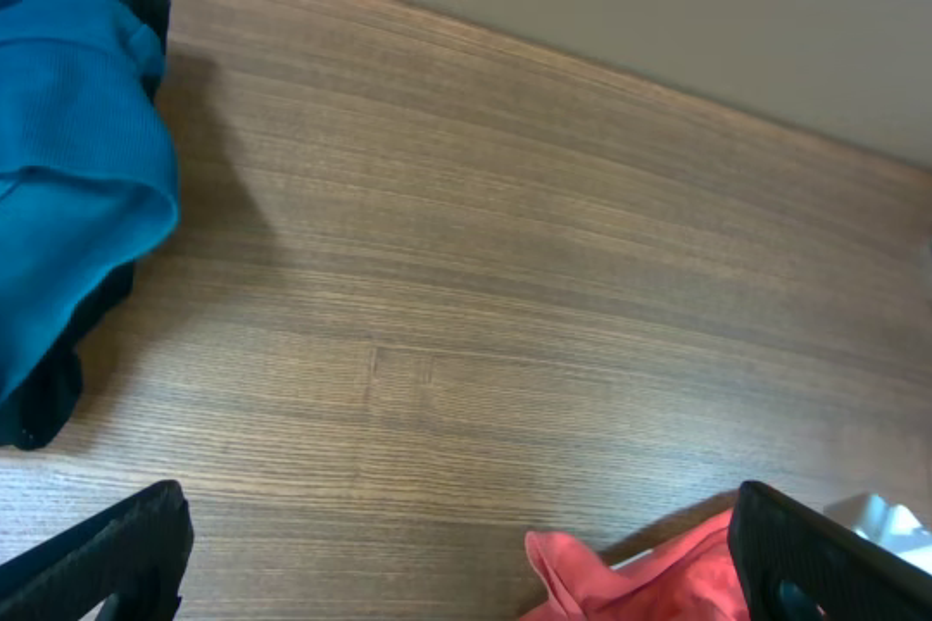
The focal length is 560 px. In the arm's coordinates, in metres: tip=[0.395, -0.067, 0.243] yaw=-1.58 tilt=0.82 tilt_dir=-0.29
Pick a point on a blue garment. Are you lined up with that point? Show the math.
Blue garment: pixel (33, 68)
Where the gripper would land if lowered vertically: (336, 500)
Offset right in the picture ≈ -0.155 m
Offset up in the picture ≈ 0.177 m
Picture right, in the arm's axes = (cos(yaw), sin(yaw)) = (cos(-1.58), sin(-1.58)) = (-0.009, -1.000)
Picture up, in the arm's axes = (-sin(yaw), cos(yaw)) = (1.000, -0.009)
Move = offset right × picture right + offset up × picture up = -0.155 × (-0.009, -1.000) + 0.177 × (1.000, -0.009) = (0.178, 0.153) m
New position = tip + move = (0.395, -0.067) + (0.178, 0.153) = (0.573, 0.086) m
Length of the move = √(0.178² + 0.153²) = 0.235 m
Lined up (within 0.02 m)? 0.235 ≥ 0.02, so no
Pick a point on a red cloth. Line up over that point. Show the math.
Red cloth: pixel (677, 585)
Where the gripper would land if lowered vertically: (336, 500)
Offset right in the picture ≈ 0.206 m
Offset up in the picture ≈ -0.047 m
Picture right, in the arm's axes = (cos(yaw), sin(yaw)) = (cos(-1.58), sin(-1.58)) = (-0.009, -1.000)
Picture up, in the arm's axes = (-sin(yaw), cos(yaw)) = (1.000, -0.009)
Move = offset right × picture right + offset up × picture up = 0.206 × (-0.009, -1.000) + (-0.047) × (1.000, -0.009) = (-0.049, -0.206) m
New position = tip + move = (0.395, -0.067) + (-0.049, -0.206) = (0.346, -0.273) m
Length of the move = √((-0.049)² + (-0.206)²) = 0.212 m
Lined up before the move (within 0.02 m)? 0.212 ≥ 0.02, so no
